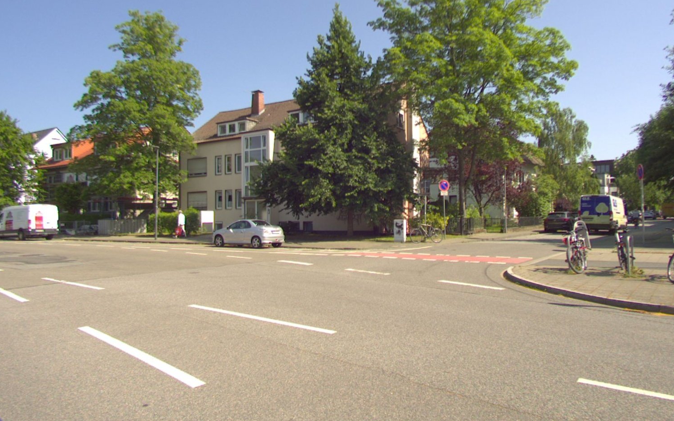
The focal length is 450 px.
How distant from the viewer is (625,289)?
8172mm

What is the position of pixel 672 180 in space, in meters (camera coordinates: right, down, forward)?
(15.43, -1.34, 20.38)

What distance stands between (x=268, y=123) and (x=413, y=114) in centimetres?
1332

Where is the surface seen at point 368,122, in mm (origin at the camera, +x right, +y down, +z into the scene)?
(2005, -5362, 27907)

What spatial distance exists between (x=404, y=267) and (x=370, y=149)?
11698mm

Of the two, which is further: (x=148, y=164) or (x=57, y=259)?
(x=148, y=164)

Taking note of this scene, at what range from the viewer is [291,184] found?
24.4 m

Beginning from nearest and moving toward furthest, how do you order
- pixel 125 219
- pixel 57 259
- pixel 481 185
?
1. pixel 57 259
2. pixel 481 185
3. pixel 125 219

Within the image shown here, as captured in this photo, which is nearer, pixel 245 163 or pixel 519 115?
pixel 519 115

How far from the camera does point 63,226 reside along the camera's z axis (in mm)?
39237

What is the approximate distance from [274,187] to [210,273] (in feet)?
50.5

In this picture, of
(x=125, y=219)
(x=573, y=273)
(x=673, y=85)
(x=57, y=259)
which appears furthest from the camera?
(x=125, y=219)

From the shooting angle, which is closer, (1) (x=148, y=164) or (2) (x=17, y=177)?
(1) (x=148, y=164)

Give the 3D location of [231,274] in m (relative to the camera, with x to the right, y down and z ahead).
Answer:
(-2.70, 1.57, 11.54)

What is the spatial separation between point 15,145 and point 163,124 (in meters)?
23.3

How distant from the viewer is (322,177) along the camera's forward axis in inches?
929

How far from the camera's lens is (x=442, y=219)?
25.2 m

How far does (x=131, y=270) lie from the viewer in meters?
12.6

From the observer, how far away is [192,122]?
1414 inches

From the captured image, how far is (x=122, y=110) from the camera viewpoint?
32.4m

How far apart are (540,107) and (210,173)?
25719mm

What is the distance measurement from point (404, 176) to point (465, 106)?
4714mm

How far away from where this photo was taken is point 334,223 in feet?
103
